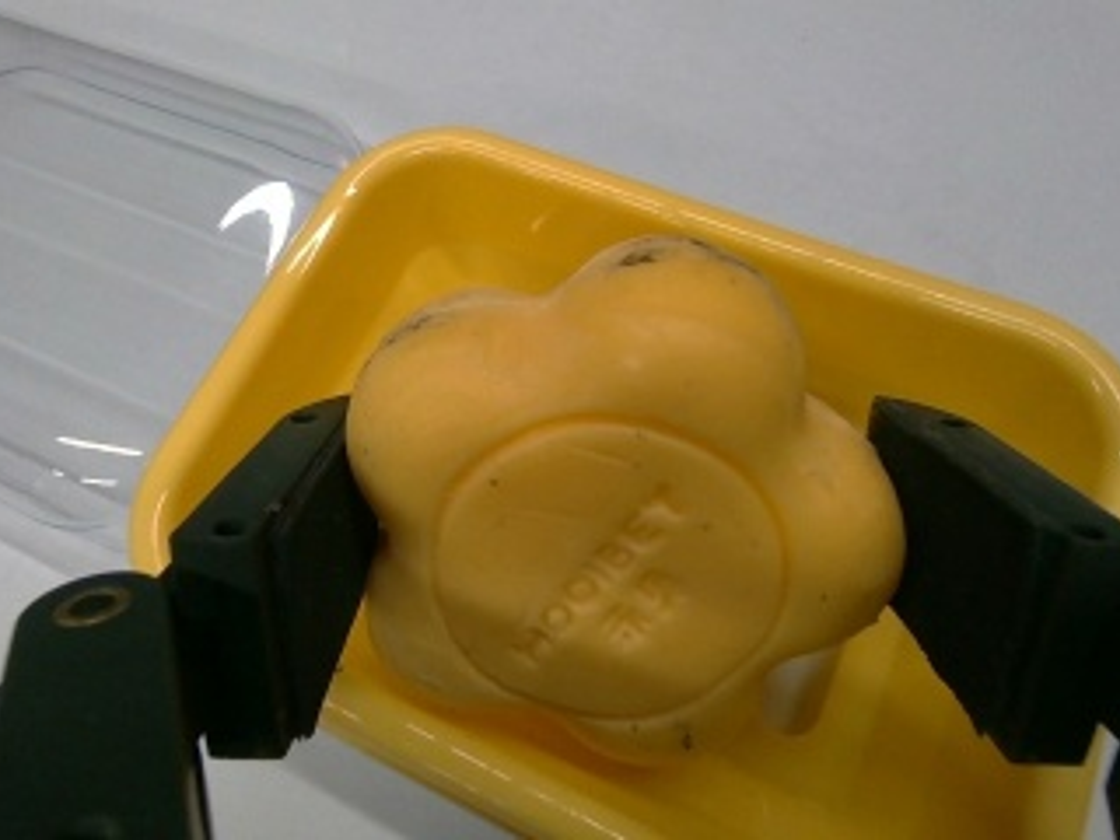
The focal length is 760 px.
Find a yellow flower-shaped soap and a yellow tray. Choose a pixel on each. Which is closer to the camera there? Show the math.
Yellow flower-shaped soap: at (631, 498), depth ≈ 7.2 cm
Yellow tray: at (456, 211), depth ≈ 13.7 cm
Comparison: 7.2 < 13.7
Answer: yellow flower-shaped soap
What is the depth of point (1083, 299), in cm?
14.8
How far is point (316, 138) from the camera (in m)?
0.178
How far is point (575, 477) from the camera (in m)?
0.071
